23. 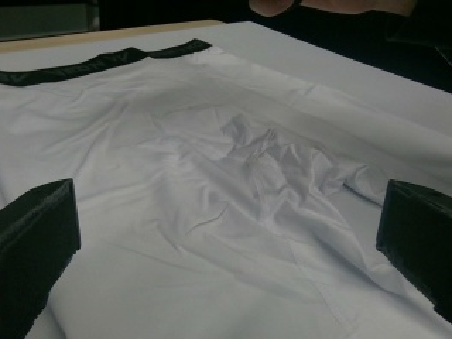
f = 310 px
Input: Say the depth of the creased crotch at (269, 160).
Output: 10.0 inches
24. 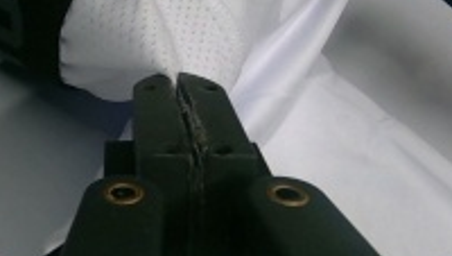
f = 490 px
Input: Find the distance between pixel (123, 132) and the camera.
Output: 6.3 inches
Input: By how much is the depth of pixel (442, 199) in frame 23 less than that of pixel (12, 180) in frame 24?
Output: 2.5 inches
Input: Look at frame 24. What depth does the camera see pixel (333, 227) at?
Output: 2.8 inches
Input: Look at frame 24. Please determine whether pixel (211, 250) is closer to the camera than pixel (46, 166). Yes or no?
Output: Yes
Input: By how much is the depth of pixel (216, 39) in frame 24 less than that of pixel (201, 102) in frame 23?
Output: 7.5 inches
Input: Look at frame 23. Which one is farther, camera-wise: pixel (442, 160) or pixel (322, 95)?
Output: Pixel (322, 95)
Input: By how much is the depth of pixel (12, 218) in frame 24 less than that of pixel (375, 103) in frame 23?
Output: 12.0 inches
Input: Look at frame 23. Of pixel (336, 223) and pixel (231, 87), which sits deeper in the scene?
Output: Pixel (231, 87)
